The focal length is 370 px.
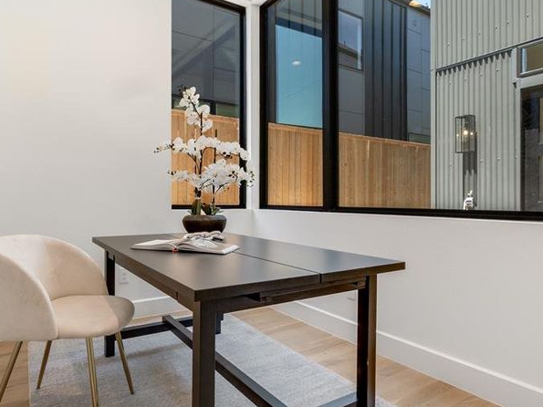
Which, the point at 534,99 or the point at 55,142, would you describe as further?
the point at 55,142

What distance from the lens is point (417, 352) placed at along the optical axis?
2.26 metres

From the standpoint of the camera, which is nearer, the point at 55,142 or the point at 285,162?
the point at 55,142

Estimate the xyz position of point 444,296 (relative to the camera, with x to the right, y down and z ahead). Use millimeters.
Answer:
(918, 503, 2168)

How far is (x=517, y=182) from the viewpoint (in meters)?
1.97

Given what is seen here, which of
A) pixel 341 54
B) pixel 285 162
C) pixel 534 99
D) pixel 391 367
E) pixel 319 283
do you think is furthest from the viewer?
pixel 285 162

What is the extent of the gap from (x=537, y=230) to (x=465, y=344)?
67 centimetres

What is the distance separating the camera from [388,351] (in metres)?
2.41

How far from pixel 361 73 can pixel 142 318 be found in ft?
8.22

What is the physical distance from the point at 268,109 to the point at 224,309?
286cm

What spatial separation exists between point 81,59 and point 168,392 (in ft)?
7.74

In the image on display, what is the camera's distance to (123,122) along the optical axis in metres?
2.79

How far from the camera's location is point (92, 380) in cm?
135

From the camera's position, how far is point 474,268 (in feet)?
6.71

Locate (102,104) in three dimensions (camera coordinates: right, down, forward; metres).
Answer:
(-1.30, -0.76, 2.70)

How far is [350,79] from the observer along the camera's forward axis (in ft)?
9.54

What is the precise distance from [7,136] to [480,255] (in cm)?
292

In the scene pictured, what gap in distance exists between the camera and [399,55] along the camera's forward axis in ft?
8.44

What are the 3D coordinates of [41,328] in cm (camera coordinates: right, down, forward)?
(-87, 47, 129)

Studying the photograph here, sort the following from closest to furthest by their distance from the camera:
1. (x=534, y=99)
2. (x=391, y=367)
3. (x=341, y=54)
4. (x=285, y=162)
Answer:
(x=534, y=99) < (x=391, y=367) < (x=341, y=54) < (x=285, y=162)

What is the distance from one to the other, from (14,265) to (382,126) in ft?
7.66

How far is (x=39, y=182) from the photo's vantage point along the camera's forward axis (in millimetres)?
2422

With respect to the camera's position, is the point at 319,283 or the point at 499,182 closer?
the point at 319,283
